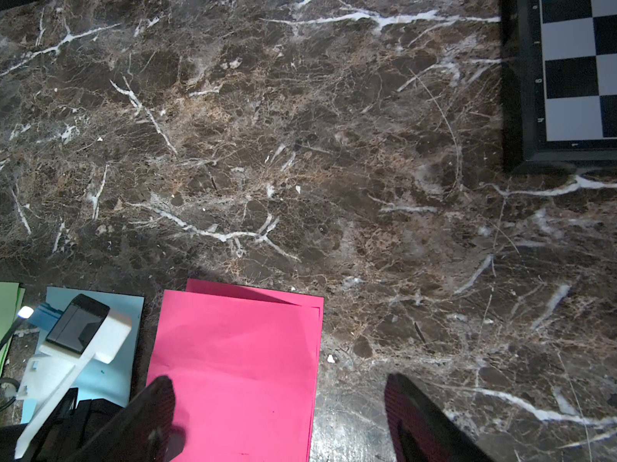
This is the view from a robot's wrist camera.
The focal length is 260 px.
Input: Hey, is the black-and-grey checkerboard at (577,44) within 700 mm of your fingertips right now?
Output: Yep
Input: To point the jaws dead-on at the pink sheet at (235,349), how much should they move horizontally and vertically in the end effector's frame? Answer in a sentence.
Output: The sideways and vertical offset from the gripper's axis to the pink sheet at (235,349) is 38 mm left and 97 mm down.
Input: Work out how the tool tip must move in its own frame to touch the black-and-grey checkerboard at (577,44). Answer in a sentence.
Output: The gripper should go 237 mm right, 124 mm up and 188 mm forward.
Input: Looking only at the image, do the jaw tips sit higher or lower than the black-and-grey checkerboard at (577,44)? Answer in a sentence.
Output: In the image, the jaw tips appear lower than the black-and-grey checkerboard at (577,44).
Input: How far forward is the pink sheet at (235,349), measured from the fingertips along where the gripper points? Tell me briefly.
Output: 102 mm forward.
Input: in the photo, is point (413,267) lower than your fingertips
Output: Nope.
